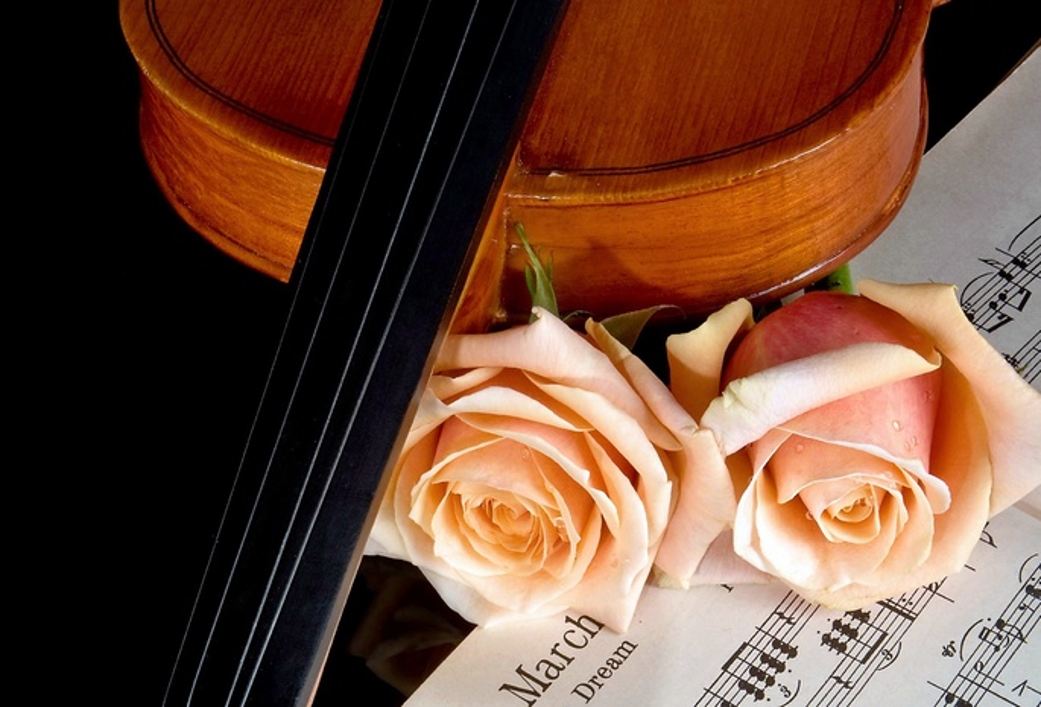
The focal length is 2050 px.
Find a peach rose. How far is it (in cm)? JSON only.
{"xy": [540, 476], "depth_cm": 40.7}
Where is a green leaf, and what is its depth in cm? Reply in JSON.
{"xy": [538, 277], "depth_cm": 42.8}
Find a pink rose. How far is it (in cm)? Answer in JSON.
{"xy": [859, 437], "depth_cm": 39.7}
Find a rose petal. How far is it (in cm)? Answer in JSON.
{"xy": [807, 388], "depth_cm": 39.4}
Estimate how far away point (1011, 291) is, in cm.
49.5
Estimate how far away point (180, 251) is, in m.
0.580
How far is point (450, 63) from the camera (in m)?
0.429
